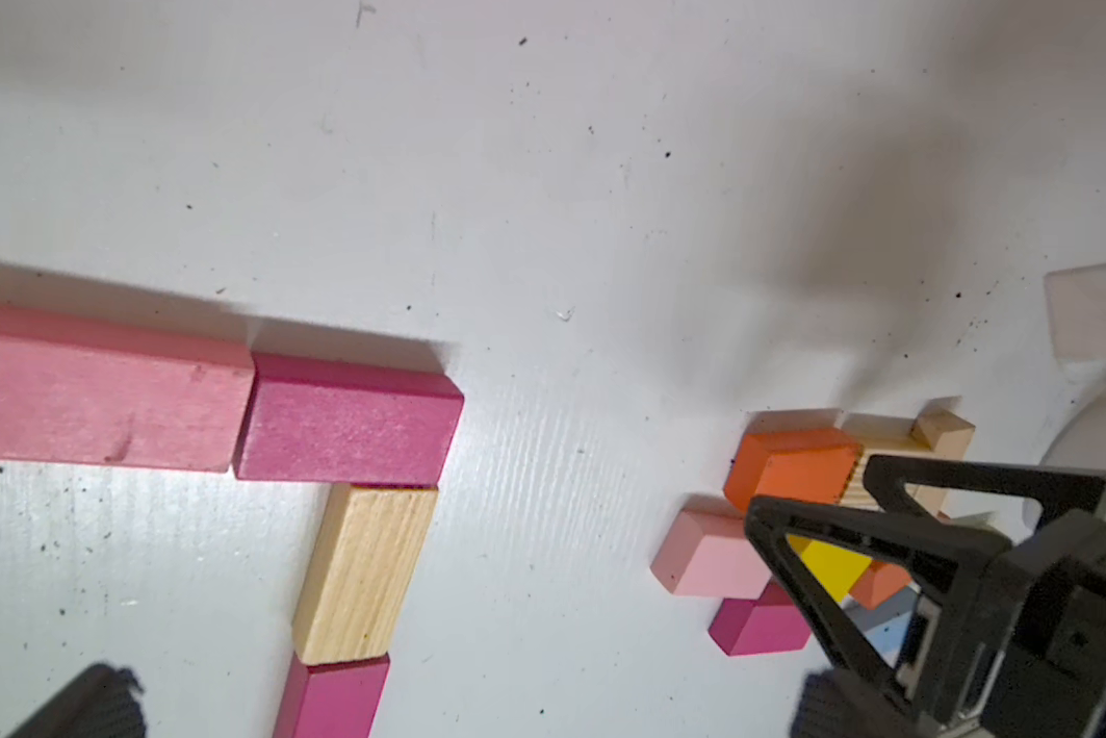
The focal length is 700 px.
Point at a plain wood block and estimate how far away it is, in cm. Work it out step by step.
Pixel: (375, 520)
Edge pixels: (310, 559), (406, 587)
Size in the image = sqrt((406 - 310)^2 + (587 - 559)^2) = 100 px
Actual size: about 3.1 cm
Distance from the camera = focal length * actual size / size in the image = 700 * 3.1 / 100 = 21.7 cm
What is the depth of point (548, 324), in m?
0.225
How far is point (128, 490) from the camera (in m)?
0.183
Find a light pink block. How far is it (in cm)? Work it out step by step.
Pixel: (708, 559)
Edge pixels: (709, 597), (714, 515)
Size in the image = sqrt((714 - 709)^2 + (597 - 515)^2) = 82 px
Actual size: about 3.4 cm
Distance from the camera = focal length * actual size / size in the image = 700 * 3.4 / 82 = 29.0 cm
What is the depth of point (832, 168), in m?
0.256
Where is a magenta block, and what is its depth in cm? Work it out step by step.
Pixel: (340, 421)
Edge pixels: (247, 415), (451, 440)
Size in the image = sqrt((451 - 247)^2 + (440 - 415)^2) = 206 px
Actual size: about 5.8 cm
Distance from the camera = focal length * actual size / size in the image = 700 * 5.8 / 206 = 19.7 cm
